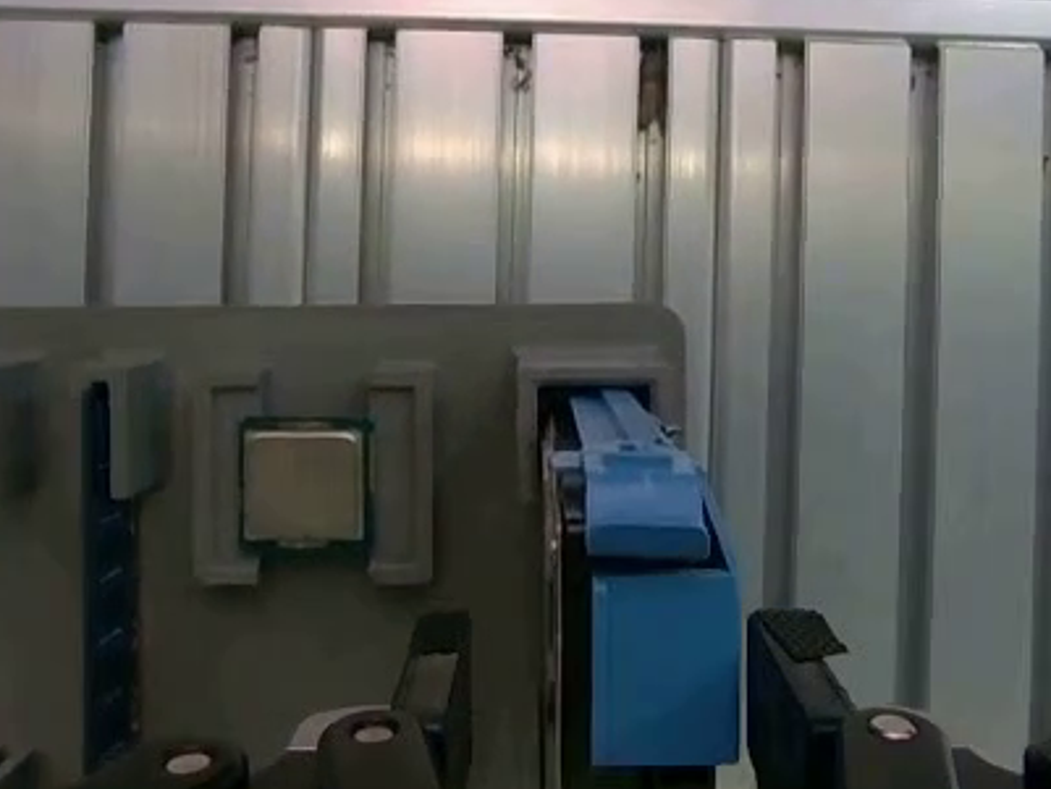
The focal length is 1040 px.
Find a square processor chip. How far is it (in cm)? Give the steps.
Location: (305, 486)
Edges: (304, 423), (304, 546)
Size in the image = 546 - 423 = 123 px
Actual size ≈ 3.3 cm
Distance = focal length × actual size / size in the image = 1040 × 3.3 / 123 = 27.9 cm
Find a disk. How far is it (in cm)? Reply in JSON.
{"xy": [651, 619], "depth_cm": 14.2}
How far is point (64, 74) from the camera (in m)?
0.304
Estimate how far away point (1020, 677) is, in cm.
30.3
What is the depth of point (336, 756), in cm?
10.4
